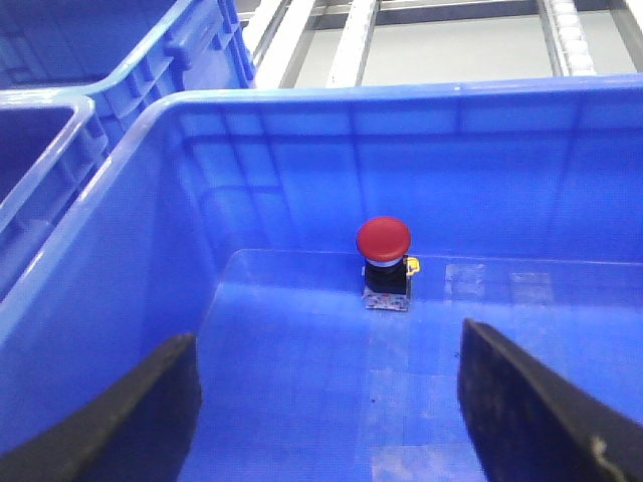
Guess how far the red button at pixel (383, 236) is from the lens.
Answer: Approximately 326mm.
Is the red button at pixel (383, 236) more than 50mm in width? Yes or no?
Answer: No
